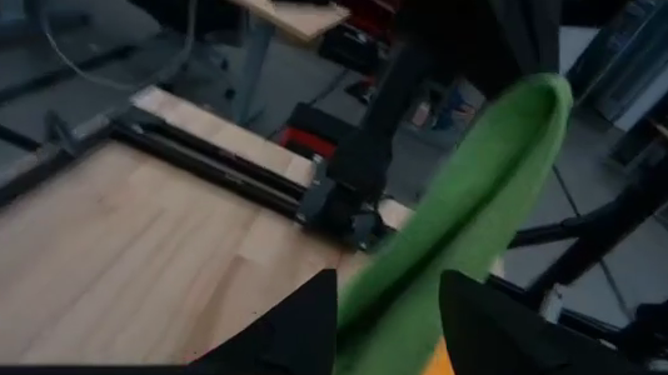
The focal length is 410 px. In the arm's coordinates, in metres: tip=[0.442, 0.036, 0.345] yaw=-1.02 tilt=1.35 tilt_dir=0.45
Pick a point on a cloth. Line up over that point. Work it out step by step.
Cloth: pixel (458, 244)
Spot straight below the gripper: below the image
Offset right in the image ≈ 0.024 m
Offset up in the image ≈ 0.030 m
Image right, in the arm's axes = (cos(yaw), sin(yaw)) = (cos(-1.02), sin(-1.02)) = (0.523, -0.852)
Image up, in the arm's axes = (-sin(yaw), cos(yaw)) = (0.852, 0.523)
Move = offset right * image right + offset up * image up = 0.024 * (0.523, -0.852) + 0.030 * (0.852, 0.523) = (0.038, -0.005) m
Target = tip + move = (0.442, 0.036) + (0.038, -0.005) = (0.480, 0.031) m
Length of the move = sqrt(0.038^2 + (-0.005)^2) = 0.038 m
Lined up already (within 0.02 m)? 0.038 >= 0.02, so no
